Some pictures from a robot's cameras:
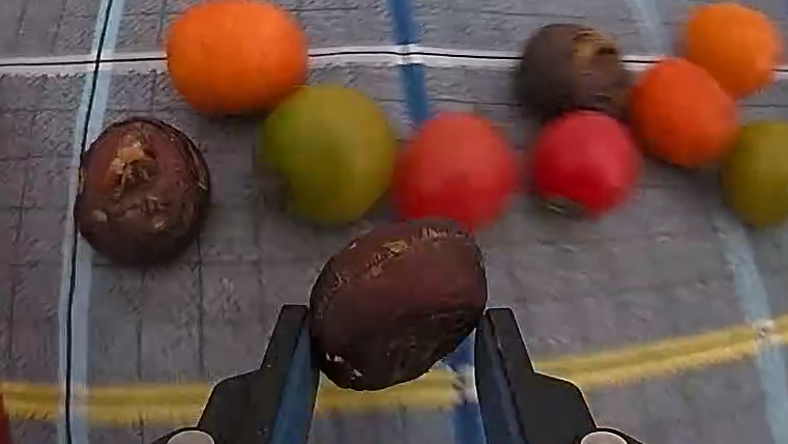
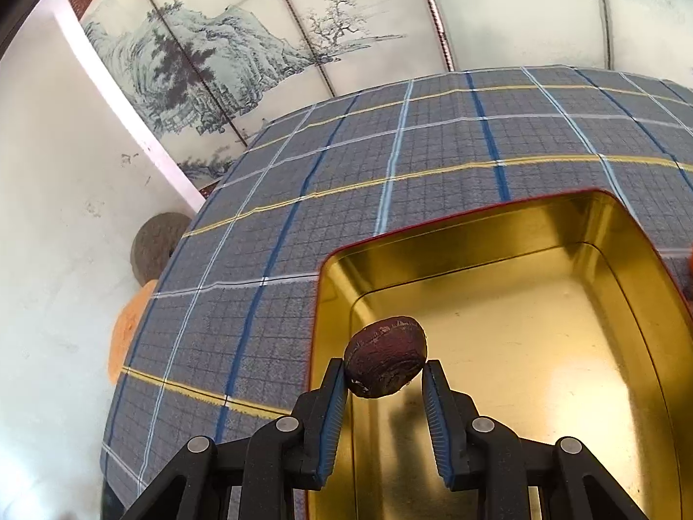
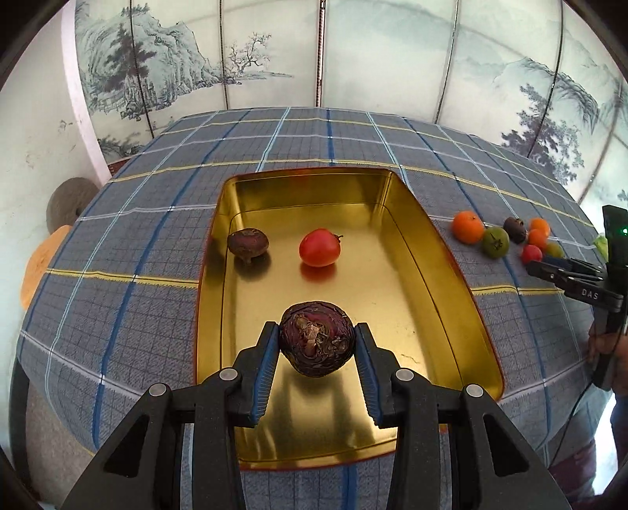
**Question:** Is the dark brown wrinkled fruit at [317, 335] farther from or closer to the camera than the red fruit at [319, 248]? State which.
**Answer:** closer

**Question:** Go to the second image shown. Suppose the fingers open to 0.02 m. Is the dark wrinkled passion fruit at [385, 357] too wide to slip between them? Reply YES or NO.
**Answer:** YES

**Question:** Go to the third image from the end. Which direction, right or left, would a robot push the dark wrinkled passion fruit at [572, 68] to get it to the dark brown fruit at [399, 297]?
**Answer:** left

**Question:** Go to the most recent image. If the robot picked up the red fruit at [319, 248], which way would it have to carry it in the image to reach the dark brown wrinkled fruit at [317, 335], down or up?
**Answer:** down

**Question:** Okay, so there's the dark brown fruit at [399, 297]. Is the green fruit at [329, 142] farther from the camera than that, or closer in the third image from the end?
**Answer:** farther

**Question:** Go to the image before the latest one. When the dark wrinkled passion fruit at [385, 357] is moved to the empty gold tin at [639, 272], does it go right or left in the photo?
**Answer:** right

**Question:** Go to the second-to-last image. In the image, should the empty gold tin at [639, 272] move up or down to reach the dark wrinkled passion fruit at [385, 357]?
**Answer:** down

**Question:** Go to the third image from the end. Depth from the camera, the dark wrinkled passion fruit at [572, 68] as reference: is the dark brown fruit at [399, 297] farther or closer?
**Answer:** closer

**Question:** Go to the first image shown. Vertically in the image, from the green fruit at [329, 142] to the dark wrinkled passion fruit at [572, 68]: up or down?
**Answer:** up

